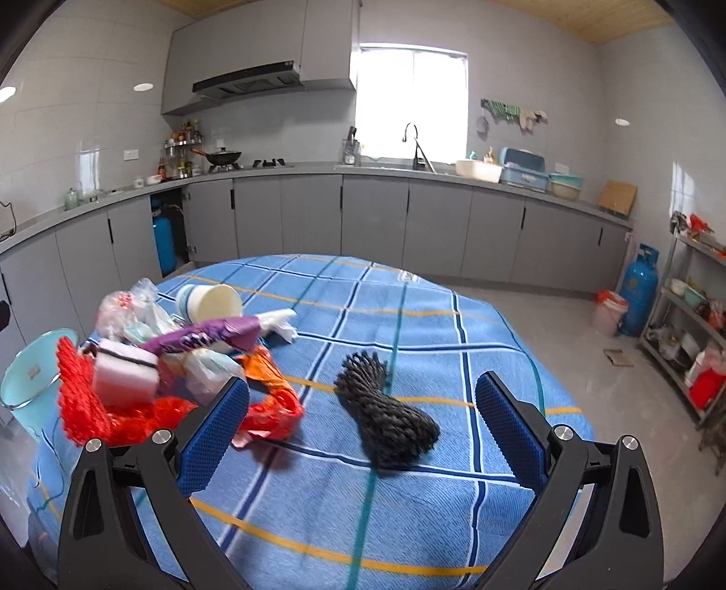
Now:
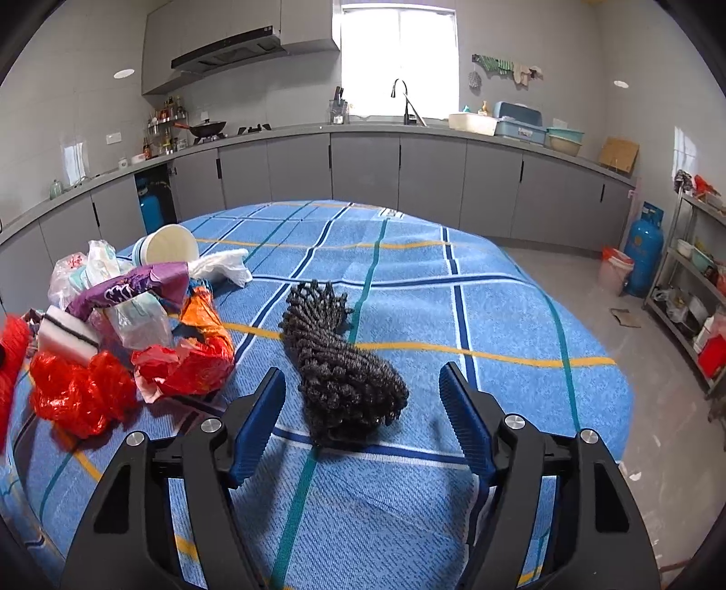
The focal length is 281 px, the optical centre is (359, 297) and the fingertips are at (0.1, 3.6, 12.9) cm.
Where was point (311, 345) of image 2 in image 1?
[375, 402]
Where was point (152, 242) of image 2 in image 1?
[207, 297]
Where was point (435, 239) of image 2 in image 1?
[447, 308]
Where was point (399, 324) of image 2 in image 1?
[422, 382]
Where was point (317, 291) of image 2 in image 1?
[367, 359]
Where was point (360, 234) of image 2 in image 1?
[384, 298]
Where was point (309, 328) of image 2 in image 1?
[366, 388]
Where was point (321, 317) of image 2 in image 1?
[372, 379]
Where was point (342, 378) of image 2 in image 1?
[406, 425]
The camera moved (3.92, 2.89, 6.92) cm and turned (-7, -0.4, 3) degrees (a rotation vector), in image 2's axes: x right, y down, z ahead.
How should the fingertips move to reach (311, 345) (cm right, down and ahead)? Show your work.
In image 1: (375, 402)
Lens distortion: small
With the camera's turn undone = (375, 402) rotated by (7, 0.4, -3) degrees = (381, 363)
Parallax in x = 381 - 311 = 70 px
Pixels from centre = 381 - 359 = 22 px
Depth = (focal length * move right - pixels from centre * move ahead) / parallax = (281 * 3.92 - 22 * 6.92) / 70 = (1101.52 - 152.24) / 70 = 949.28 / 70 = 13.6 cm
Right of the camera = (x - centre x) * depth / focal length = (311 - 359) * 13.6 / 281 = -2.3 cm
Down from the camera = (y - centre y) * depth / focal length = (345 - 297) * 13.6 / 281 = 2.3 cm
Offset = (right, down, depth) - fingertips = (-2.3, 2.3, 13.6) - (0.1, 3.6, 12.9) = (-2.4, -1.3, 0.7) cm
If I closed now, would that point be between the fingertips? maybe
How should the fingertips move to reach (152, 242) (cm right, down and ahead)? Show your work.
In image 1: (207, 297)
Lens distortion: too large to triangulate
Depth ~ 23.1 cm
Right of the camera ~ -21.6 cm
Down from the camera ~ -5.8 cm
Offset = (right, down, depth) - fingertips = (-21.6, -5.8, 23.1) - (0.1, 3.6, 12.9) = (-21.7, -9.4, 10.2) cm
If I closed now, would that point be between the fingertips? no
